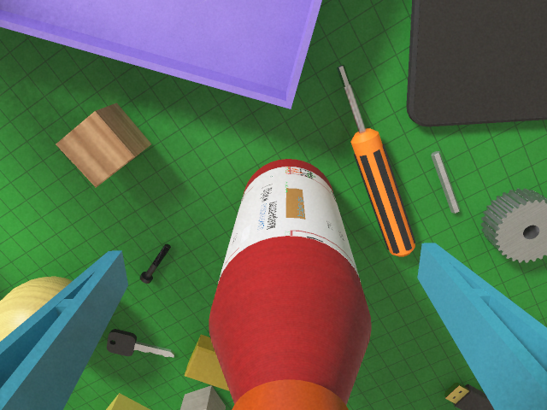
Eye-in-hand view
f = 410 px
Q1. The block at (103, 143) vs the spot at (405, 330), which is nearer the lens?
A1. The block at (103, 143) is closer.

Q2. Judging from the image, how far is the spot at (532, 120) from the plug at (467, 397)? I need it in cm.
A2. Close to 18.6 centimetres.

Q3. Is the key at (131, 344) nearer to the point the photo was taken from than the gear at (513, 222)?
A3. no

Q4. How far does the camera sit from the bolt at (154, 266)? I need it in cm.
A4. That's 24.5 centimetres.

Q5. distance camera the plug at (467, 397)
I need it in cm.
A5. Roughly 27.5 centimetres.

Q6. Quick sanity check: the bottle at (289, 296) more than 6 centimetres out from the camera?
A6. yes

